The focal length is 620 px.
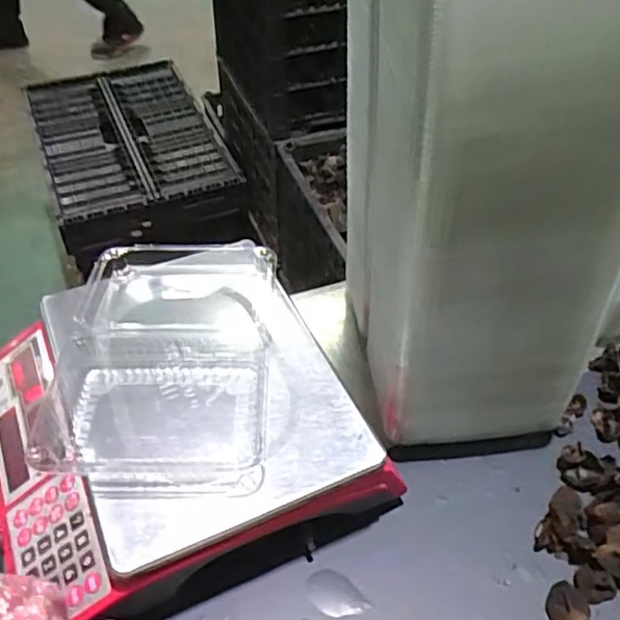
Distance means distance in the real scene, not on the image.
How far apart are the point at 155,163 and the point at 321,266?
1.909 ft

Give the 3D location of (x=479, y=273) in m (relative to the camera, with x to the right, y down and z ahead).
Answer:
(0.121, -0.026, 0.446)

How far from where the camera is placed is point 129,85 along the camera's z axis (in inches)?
68.40

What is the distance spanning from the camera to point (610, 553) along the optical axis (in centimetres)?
51.2

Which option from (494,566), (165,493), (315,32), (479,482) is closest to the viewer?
(165,493)

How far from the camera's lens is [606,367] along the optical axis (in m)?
0.674

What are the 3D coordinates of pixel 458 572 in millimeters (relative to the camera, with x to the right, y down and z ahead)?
(130, 230, 534)

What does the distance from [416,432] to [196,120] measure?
1.259m

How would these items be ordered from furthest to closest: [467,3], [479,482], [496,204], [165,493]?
[479,482], [165,493], [496,204], [467,3]

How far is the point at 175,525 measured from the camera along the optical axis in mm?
453

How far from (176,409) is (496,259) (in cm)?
28.5

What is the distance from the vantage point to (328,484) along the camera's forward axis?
47.4 centimetres

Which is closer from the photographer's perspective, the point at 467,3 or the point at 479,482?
the point at 467,3

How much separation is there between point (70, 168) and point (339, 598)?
4.266 feet

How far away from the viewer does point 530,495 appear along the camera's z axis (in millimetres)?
585

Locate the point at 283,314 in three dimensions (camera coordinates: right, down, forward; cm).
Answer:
(-2.5, 0.5, 59.1)

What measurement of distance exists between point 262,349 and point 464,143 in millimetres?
266

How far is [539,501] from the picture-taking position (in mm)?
579

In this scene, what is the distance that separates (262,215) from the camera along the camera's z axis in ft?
4.327

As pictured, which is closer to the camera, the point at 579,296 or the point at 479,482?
the point at 579,296

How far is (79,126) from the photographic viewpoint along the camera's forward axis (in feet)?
5.222

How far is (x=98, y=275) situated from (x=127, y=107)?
1.248 metres

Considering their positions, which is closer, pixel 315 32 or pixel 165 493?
pixel 165 493
